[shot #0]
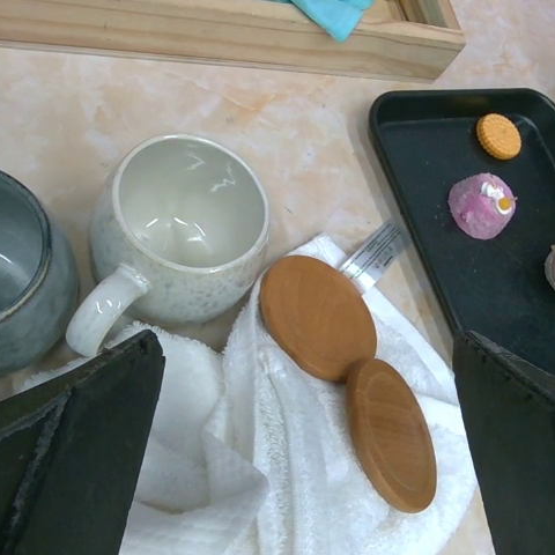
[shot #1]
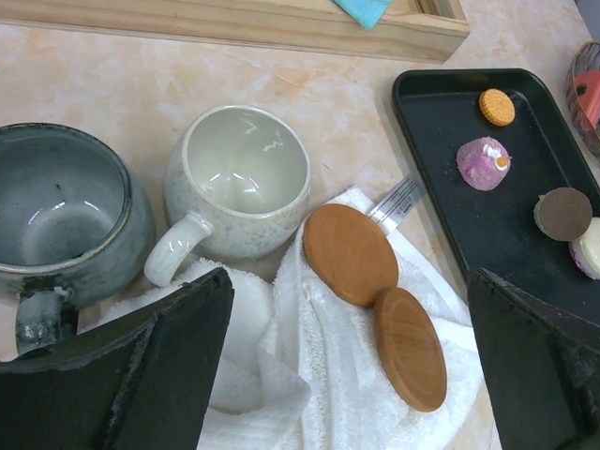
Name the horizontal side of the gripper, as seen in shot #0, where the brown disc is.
right
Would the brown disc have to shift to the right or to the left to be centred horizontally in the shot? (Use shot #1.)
left
